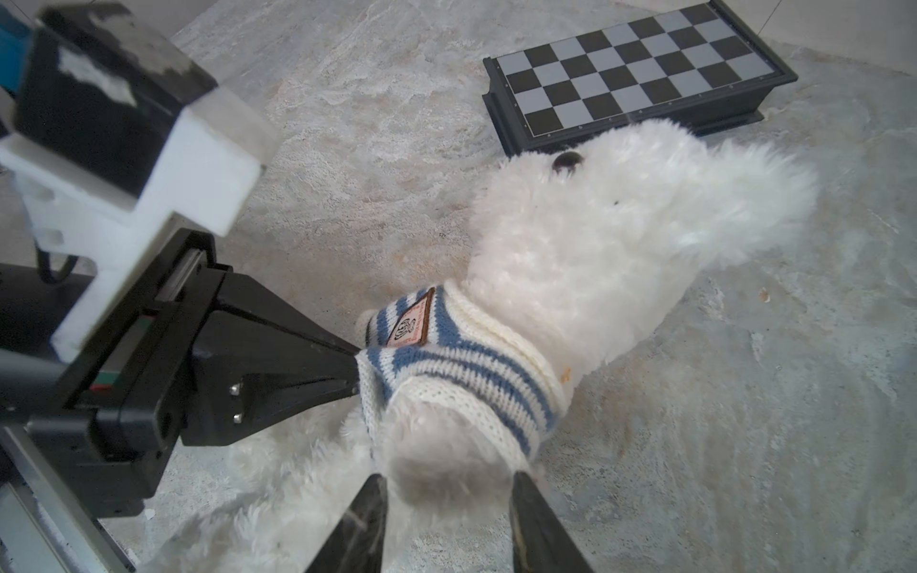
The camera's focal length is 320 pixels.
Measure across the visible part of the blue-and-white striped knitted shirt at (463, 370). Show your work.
Physical span ≈ 8.9 cm
Edge pixels: (361, 352), (561, 389)
Apparent span = √((561 − 361)² + (389 − 352)²) = 203 px
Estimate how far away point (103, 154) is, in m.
0.080
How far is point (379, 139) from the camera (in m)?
0.355
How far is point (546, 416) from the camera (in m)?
0.115
